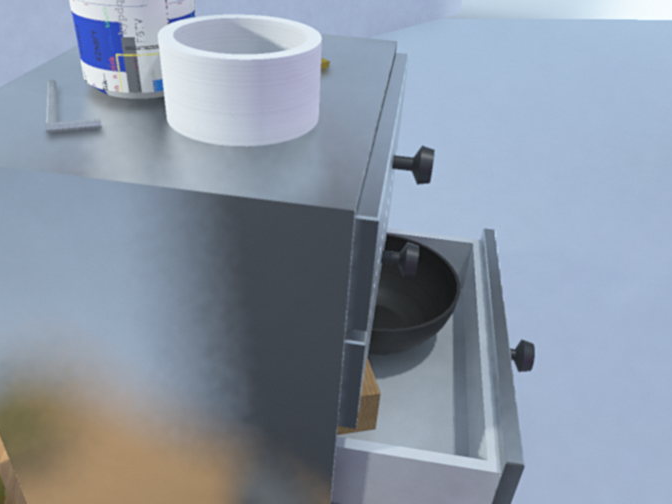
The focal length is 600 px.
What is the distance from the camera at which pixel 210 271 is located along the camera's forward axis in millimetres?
315

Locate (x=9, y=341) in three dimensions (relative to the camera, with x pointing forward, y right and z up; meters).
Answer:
(0.370, -0.201, -0.055)

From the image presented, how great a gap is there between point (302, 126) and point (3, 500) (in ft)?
1.653

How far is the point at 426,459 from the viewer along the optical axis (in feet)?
1.277

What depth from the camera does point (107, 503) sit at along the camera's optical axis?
45.8cm

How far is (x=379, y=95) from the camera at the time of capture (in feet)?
1.346

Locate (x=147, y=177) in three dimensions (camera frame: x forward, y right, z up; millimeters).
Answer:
(297, -93, 37)

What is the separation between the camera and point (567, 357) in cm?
171.5

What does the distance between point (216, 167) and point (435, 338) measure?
0.329 meters

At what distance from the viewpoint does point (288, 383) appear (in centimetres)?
35.3

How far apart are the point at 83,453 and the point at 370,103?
0.316 meters

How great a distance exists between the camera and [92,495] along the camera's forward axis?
45.5cm

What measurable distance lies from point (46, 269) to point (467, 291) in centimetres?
39.6

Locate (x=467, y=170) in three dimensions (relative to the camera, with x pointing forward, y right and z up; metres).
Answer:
(2.667, 0.585, 0.362)

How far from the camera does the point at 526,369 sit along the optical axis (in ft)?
1.634

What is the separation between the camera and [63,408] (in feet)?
1.312
